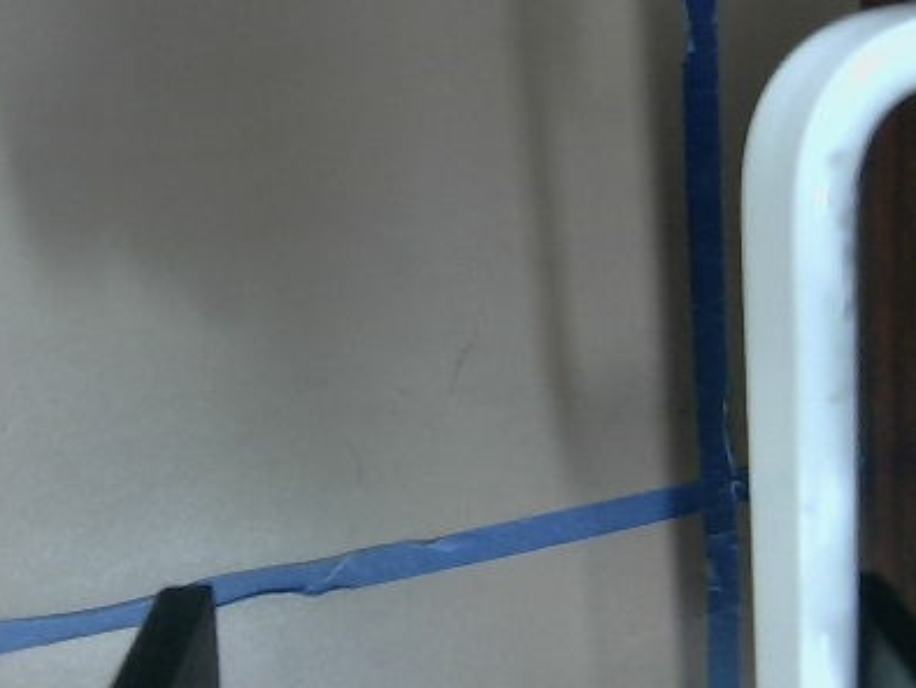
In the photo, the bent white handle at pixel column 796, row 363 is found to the right of the gripper.
